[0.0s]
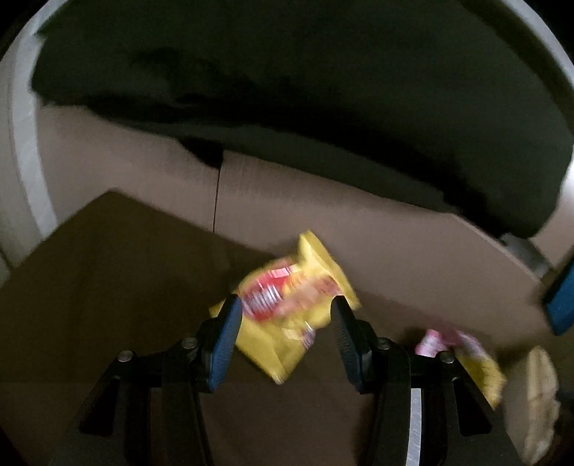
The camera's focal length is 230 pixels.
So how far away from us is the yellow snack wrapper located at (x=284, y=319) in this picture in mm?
Roughly 152 mm.
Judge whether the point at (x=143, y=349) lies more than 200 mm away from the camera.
No.
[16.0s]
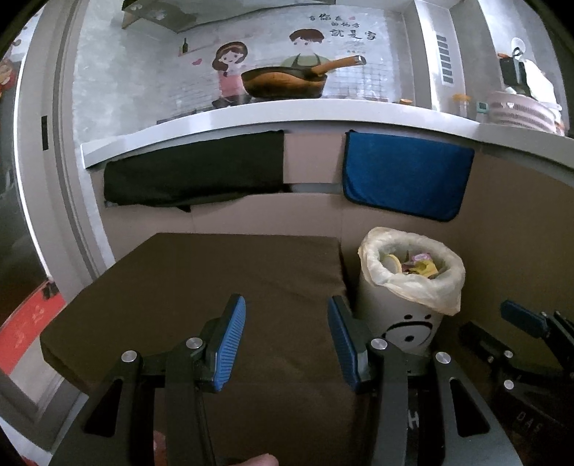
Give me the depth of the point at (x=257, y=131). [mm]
Roughly 518 mm.
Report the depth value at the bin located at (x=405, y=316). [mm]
Roughly 359 mm.
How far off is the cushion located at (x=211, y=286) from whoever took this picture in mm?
Roughly 405 mm.
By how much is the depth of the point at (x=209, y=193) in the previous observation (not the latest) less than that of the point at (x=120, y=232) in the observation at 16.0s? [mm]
514 mm.
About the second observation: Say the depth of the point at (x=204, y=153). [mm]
Roughly 531 mm.
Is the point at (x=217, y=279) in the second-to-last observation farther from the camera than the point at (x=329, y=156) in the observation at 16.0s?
No.
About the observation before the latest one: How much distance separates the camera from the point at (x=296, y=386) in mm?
Roughly 126 mm.
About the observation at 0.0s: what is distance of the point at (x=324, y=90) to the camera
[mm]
Roughly 106 mm.
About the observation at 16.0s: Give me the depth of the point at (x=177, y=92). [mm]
Roughly 958 mm.
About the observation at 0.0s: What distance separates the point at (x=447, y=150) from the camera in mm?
Roughly 107 mm.
